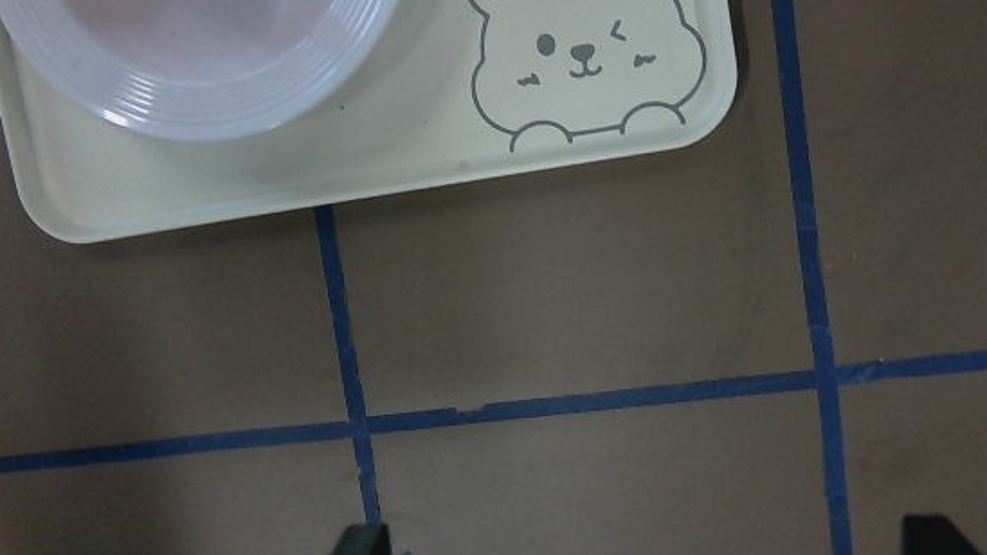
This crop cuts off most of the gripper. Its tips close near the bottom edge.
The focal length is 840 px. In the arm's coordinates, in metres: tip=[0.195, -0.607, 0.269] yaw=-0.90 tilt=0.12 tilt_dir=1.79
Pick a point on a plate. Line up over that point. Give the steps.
Plate: pixel (217, 45)
Spot straight below the gripper: (660, 317)
Gap right in the image ≈ -0.226 m
Gap up in the image ≈ 0.145 m
Image right, in the arm's axes = (cos(yaw), sin(yaw)) = (cos(-0.90), sin(-0.90)) = (0.622, -0.783)
Image up, in the arm's axes = (-sin(yaw), cos(yaw)) = (0.783, 0.622)
Move = gap right × image right + gap up × image up = -0.226 × (0.622, -0.783) + 0.145 × (0.783, 0.622) = (-0.027, 0.267) m
New position = tip + move = (0.195, -0.607) + (-0.027, 0.267) = (0.168, -0.340) m
Distance to move = √((-0.027)² + 0.267²) = 0.268 m
Lined up before the move (within 0.02 m)? 0.268 ≥ 0.02, so no
